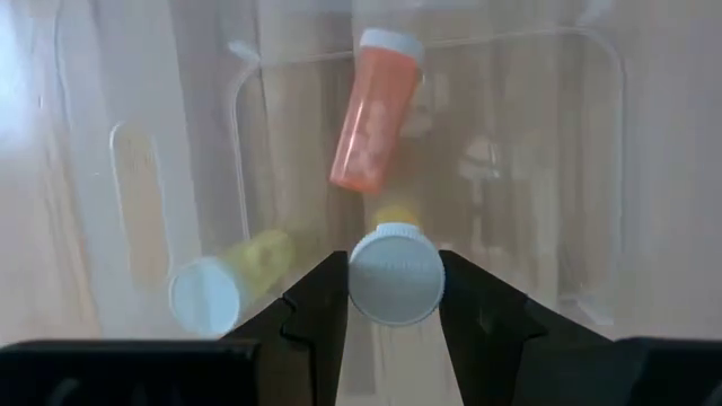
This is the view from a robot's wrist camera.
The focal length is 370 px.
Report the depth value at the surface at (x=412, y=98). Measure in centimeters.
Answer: Approximately 17.5 centimeters.
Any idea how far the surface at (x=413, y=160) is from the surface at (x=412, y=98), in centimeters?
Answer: Straight line: 3.0 centimeters.
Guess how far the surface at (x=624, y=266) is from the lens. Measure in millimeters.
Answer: About 176 millimeters from the camera.
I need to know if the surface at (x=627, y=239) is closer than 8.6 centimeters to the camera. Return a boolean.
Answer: False
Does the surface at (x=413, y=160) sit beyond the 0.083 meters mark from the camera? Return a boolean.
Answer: True
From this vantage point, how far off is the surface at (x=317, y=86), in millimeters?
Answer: About 180 millimeters from the camera.
